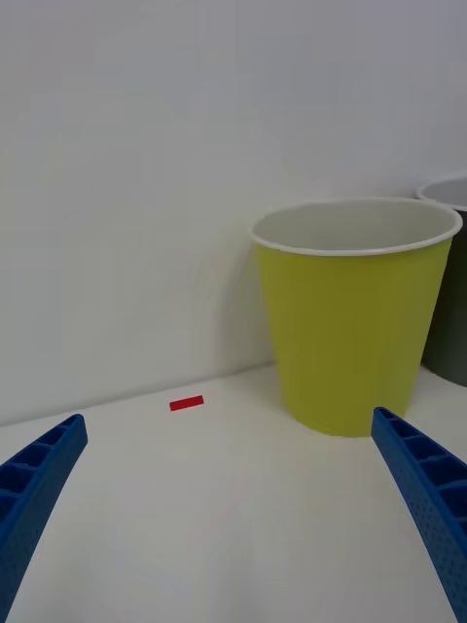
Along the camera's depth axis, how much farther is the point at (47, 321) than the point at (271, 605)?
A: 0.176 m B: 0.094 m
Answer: A
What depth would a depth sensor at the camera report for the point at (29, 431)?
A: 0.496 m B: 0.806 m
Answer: A
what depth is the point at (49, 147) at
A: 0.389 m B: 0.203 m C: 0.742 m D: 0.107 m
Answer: A
